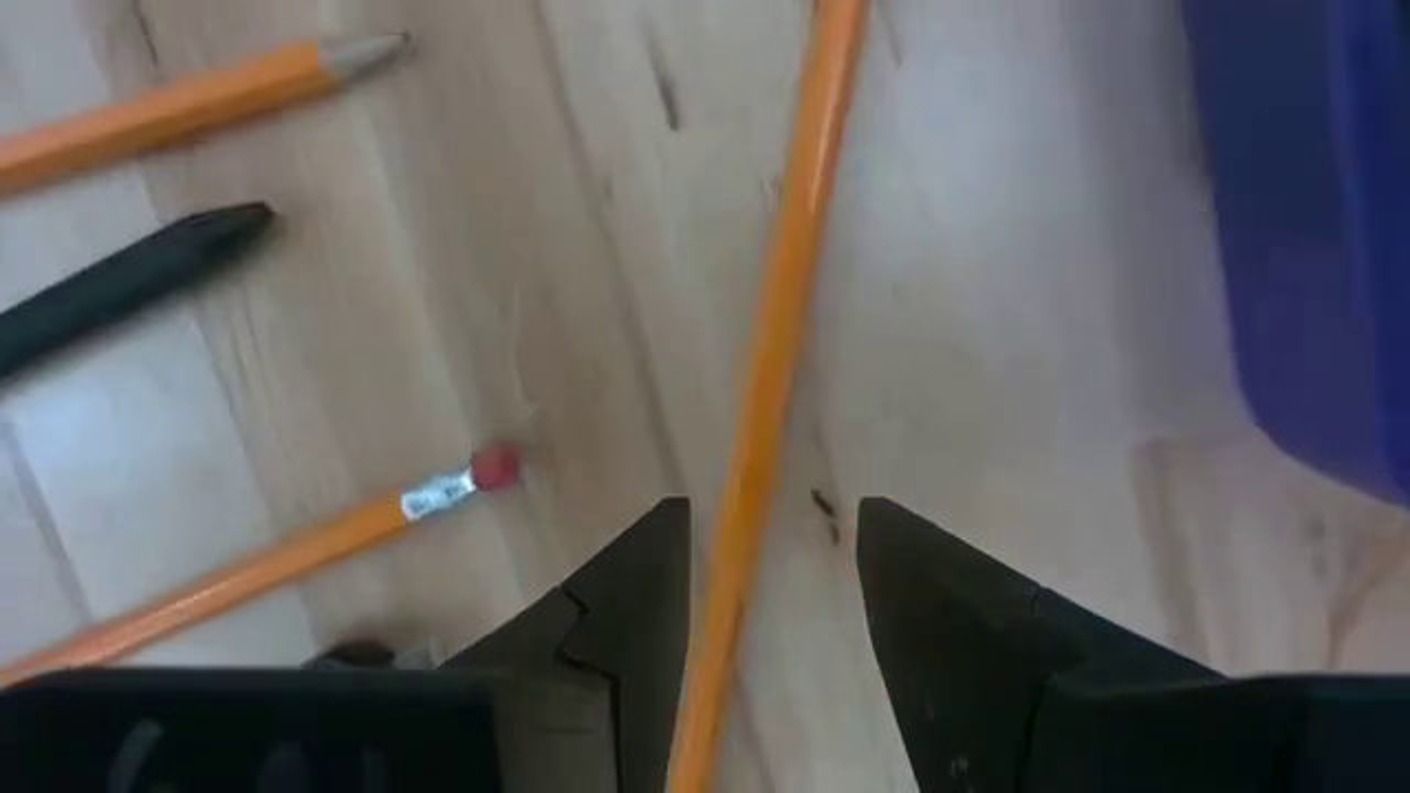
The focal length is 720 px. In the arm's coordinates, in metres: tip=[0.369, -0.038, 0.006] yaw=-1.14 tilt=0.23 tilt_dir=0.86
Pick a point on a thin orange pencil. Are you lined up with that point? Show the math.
Thin orange pencil: at (763, 419)
Where the gripper would land: (779, 493)
Offset right in the picture ≈ -0.003 m
Offset up in the picture ≈ 0.013 m
Picture right, in the arm's axes = (cos(yaw), sin(yaw)) = (cos(-1.14), sin(-1.14)) = (0.418, -0.909)
Picture up, in the arm's axes = (-sin(yaw), cos(yaw)) = (0.909, 0.418)
Move = offset right × picture right + offset up × picture up = -0.003 × (0.418, -0.909) + 0.013 × (0.909, 0.418) = (0.011, 0.008) m
Target = tip + move = (0.369, -0.038) + (0.011, 0.008) = (0.380, -0.030) m
Distance to move = √(0.011² + 0.008²) = 0.014 m
Lined up (within 0.02 m)? 0.014 < 0.02, so yes
